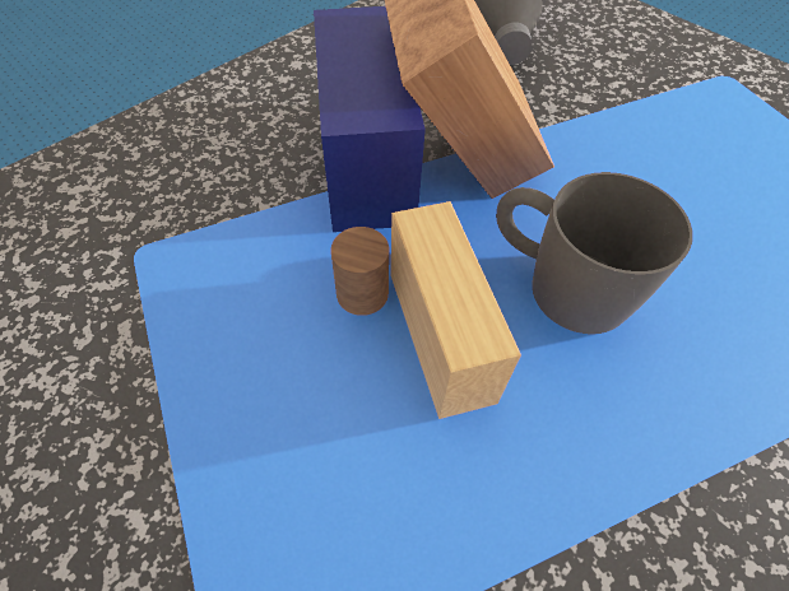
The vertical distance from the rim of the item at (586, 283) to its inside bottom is 65 millimeters.
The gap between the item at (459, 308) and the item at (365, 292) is 4 millimeters.
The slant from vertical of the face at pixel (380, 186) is 0 deg.
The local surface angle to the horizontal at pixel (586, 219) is 86 deg.
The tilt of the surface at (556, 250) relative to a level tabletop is 89 deg.
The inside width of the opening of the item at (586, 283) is 67 millimeters.
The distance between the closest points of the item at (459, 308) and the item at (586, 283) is 34 millimeters.
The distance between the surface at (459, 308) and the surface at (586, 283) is 72 millimeters.
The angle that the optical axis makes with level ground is 57 deg.
